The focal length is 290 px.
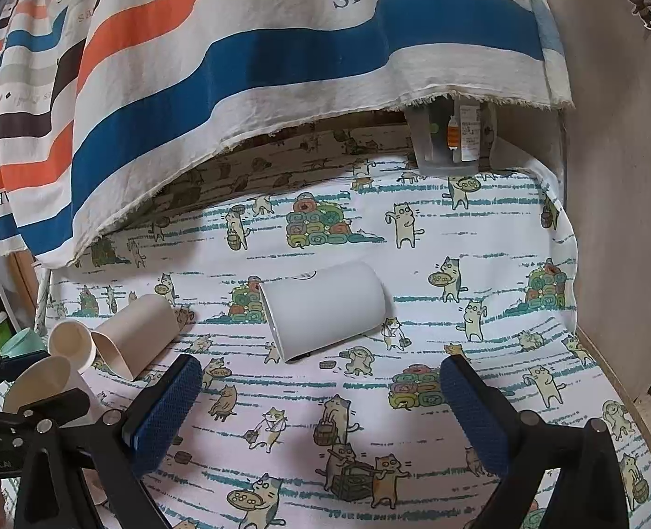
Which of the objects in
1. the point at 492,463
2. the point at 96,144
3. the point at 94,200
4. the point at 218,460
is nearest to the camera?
the point at 492,463

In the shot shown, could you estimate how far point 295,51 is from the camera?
22.9 cm

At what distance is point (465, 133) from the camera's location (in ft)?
0.797

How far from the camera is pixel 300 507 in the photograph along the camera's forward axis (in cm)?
13.1

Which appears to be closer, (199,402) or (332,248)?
(199,402)

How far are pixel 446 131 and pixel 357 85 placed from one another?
0.115 meters

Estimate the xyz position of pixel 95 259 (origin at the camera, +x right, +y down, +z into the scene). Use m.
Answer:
(-0.421, -0.013, 0.397)

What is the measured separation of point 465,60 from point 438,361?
0.283 m

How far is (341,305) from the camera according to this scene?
10.17 inches

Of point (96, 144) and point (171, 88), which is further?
point (171, 88)

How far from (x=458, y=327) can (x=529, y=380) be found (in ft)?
0.383

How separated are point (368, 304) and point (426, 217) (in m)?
0.116

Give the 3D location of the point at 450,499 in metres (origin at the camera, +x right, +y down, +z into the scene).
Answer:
(0.079, 0.146, 0.119)

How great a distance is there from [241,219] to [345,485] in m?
0.293

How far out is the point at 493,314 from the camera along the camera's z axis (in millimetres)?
290

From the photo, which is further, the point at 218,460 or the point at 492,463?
the point at 218,460

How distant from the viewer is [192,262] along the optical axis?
1.194 feet

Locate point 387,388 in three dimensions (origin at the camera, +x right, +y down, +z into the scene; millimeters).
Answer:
(53, 106, 224)

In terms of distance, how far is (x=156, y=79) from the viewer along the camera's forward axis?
23.4cm

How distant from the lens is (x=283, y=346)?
23.9 cm

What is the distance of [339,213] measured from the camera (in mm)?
310

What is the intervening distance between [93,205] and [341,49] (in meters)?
0.337

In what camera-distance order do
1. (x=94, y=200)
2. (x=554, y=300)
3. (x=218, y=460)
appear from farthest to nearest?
(x=554, y=300) → (x=94, y=200) → (x=218, y=460)
